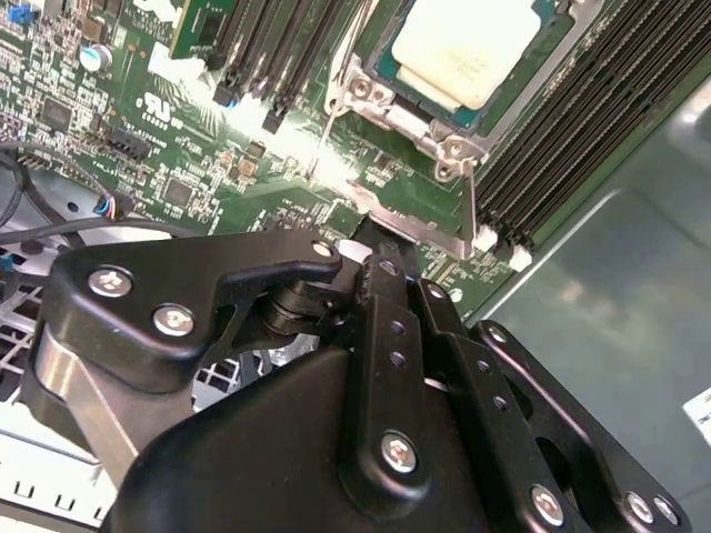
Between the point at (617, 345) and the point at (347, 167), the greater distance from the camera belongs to the point at (347, 167).
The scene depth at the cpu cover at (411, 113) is 178 millimetres.
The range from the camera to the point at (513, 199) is 199 millimetres.
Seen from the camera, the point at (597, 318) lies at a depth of 169 millimetres.
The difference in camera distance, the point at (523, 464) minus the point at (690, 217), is -81 millimetres.
